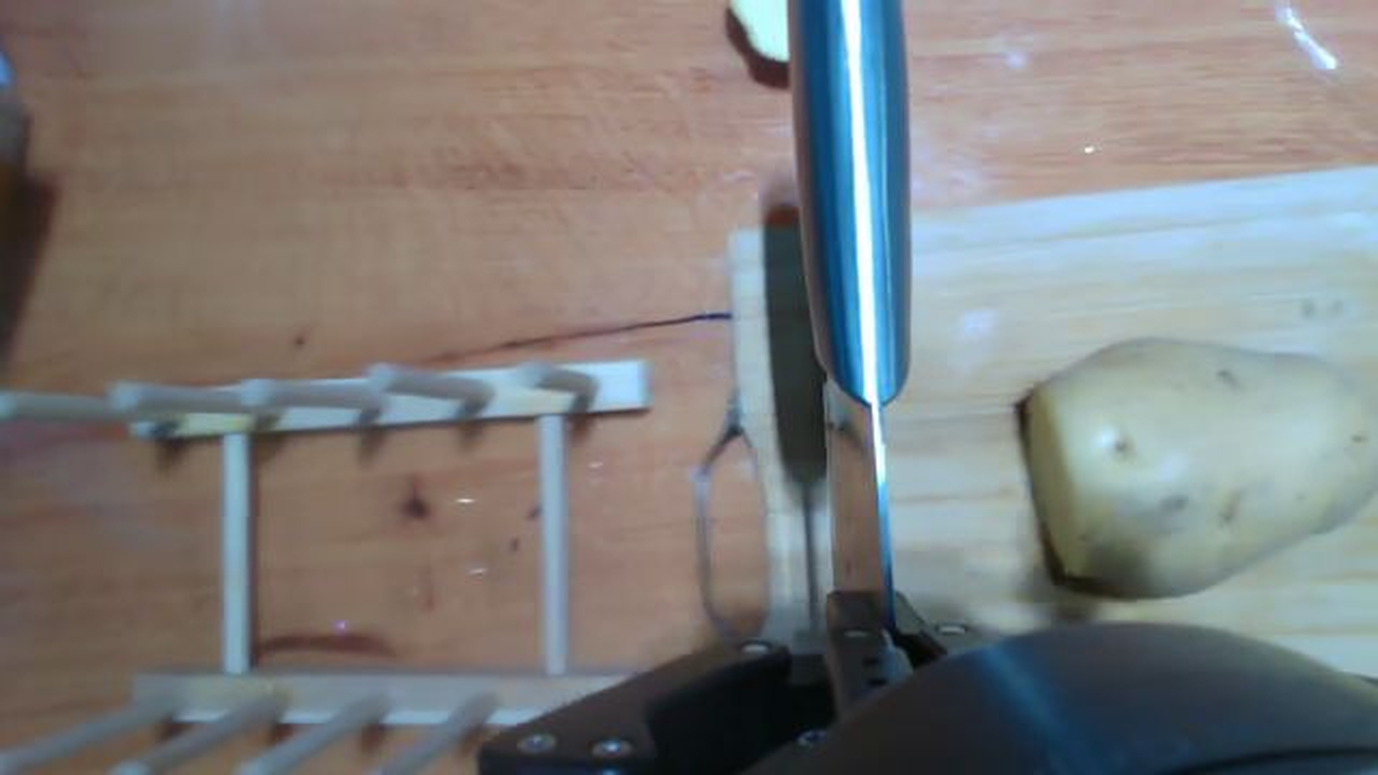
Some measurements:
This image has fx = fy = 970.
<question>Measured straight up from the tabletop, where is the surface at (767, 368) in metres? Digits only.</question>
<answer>0.016</answer>
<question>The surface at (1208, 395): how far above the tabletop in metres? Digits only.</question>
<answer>0.072</answer>
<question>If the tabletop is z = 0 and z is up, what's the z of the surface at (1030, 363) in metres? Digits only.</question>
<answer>0.016</answer>
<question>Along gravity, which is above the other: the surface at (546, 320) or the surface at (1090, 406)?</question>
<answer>surface at (1090, 406)</answer>
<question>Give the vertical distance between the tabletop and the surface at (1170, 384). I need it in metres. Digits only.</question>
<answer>0.070</answer>
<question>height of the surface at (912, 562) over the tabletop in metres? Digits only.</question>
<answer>0.016</answer>
